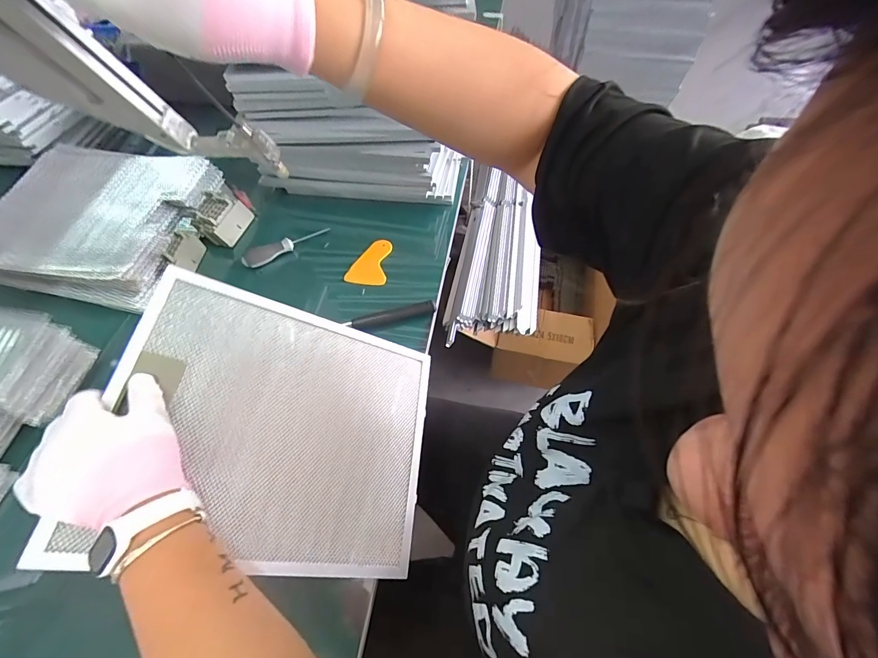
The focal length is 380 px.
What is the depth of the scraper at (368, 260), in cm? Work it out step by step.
Endpoints: (343, 278), (387, 278)
Actual span ≈ 7.9 cm
Span in the image = 387 - 343 = 44 px
Depth = focal length · actual span / span in the image = 380 · 7.9 / 44 = 68.2 cm
